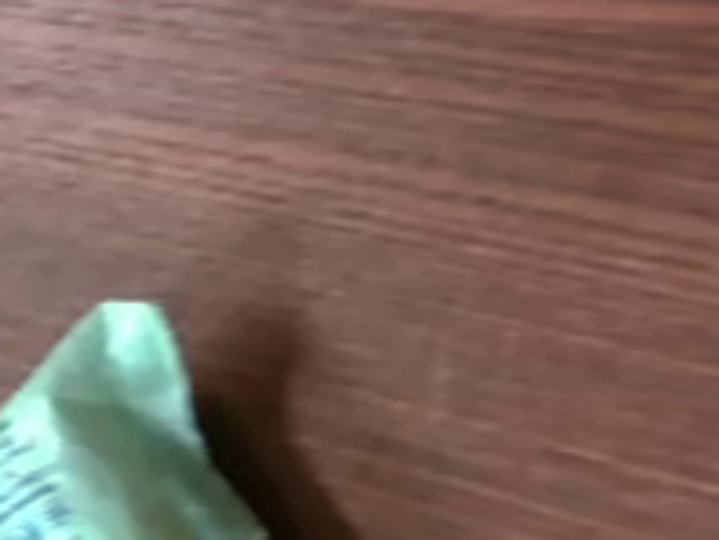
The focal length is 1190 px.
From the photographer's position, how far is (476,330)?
15.8 cm

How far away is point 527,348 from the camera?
157mm

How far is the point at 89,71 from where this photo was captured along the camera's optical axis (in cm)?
16.9

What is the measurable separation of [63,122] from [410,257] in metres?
0.055

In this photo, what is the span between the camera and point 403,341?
0.161 m

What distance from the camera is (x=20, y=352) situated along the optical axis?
0.178 metres

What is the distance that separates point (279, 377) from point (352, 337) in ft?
0.041

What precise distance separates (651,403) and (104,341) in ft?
0.226

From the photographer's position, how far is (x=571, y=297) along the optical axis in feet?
0.507

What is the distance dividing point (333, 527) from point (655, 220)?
2.34 inches

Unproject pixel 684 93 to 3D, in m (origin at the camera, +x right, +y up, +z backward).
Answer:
(0.037, 0.020, -0.148)

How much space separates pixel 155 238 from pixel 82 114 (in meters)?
0.021

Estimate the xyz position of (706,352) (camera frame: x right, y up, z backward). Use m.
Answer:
(0.041, -0.010, -0.151)

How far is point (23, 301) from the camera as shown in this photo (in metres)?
0.177

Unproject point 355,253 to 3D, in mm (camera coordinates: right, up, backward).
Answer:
(-1, 2, -162)

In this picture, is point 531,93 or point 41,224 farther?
point 41,224

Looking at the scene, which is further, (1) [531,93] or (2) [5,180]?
(2) [5,180]

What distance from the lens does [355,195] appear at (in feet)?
0.527

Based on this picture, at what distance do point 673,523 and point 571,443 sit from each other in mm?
16

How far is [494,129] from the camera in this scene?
0.155 meters
